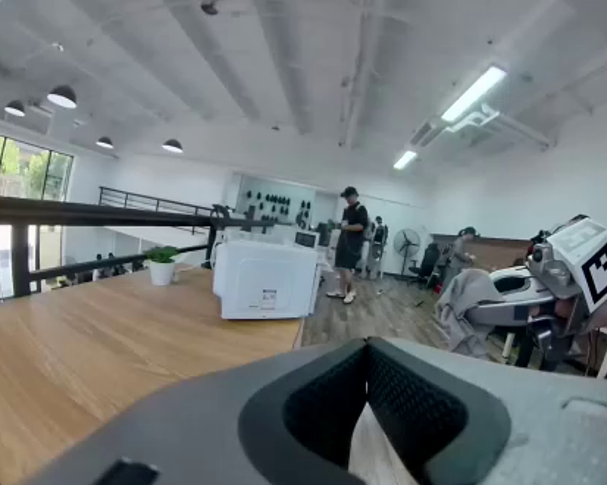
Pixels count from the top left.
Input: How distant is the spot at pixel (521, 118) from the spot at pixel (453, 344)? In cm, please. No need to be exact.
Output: Around 377 centimetres.
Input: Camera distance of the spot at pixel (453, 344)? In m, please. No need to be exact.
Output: The depth is 0.22 metres.
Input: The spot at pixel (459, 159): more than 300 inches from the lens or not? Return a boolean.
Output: False
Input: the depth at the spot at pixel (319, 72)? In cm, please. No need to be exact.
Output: 322 centimetres from the camera.
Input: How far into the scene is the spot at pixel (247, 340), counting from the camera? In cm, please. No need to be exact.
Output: It's about 64 centimetres away.
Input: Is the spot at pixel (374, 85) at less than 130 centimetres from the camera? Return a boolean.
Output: False
